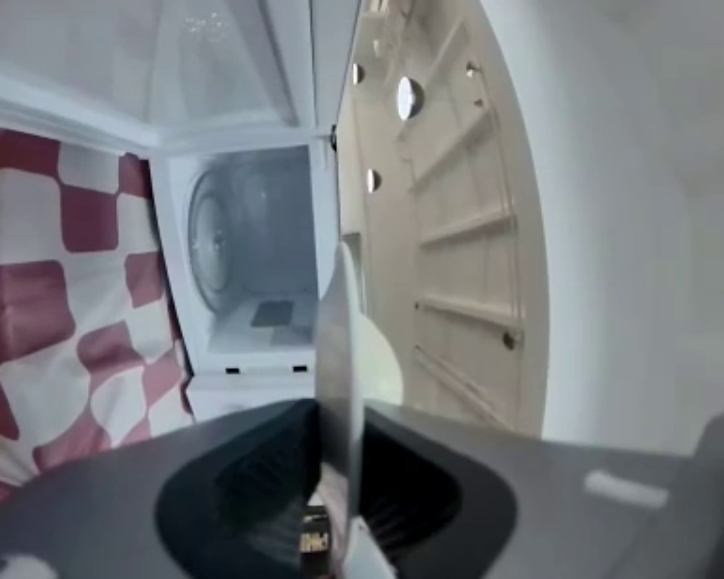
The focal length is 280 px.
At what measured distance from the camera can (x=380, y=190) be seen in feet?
17.56

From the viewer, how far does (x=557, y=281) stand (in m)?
1.44

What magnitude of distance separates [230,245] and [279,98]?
0.38 metres

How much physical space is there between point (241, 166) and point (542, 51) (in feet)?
6.89

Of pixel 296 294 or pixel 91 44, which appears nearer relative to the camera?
pixel 91 44

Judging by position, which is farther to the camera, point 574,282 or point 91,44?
point 574,282

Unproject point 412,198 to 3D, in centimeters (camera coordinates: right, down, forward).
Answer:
(105.6, -182.5, 556.3)

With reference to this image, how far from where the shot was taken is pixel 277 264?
60.6 cm

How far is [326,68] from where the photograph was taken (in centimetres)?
14.3

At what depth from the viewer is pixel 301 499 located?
92mm

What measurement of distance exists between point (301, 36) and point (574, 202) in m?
1.86

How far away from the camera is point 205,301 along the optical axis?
392 mm

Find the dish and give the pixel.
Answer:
[337, 329]

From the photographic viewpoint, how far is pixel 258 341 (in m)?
0.42

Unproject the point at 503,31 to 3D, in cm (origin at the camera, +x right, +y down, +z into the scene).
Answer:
(94.7, -155.8, 128.8)

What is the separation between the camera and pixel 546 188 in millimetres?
1386

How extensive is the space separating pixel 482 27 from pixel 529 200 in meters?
1.18

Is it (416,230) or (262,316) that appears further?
(416,230)
